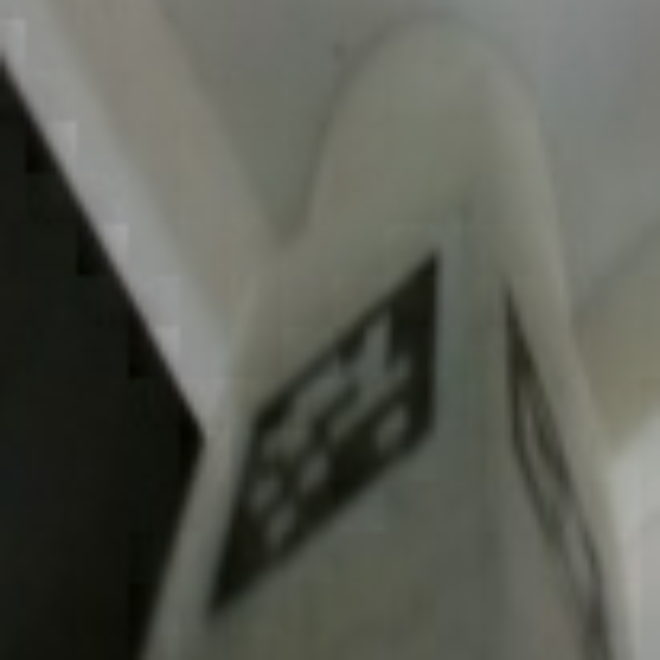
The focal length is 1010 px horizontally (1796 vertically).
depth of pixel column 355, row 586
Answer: about 2.8 inches
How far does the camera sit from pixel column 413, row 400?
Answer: about 3.1 inches
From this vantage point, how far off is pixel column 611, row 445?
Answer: about 4.8 inches
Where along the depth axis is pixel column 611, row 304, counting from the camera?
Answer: about 5.4 inches
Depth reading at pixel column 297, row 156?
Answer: about 5.6 inches
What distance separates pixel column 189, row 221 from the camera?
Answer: about 5.2 inches
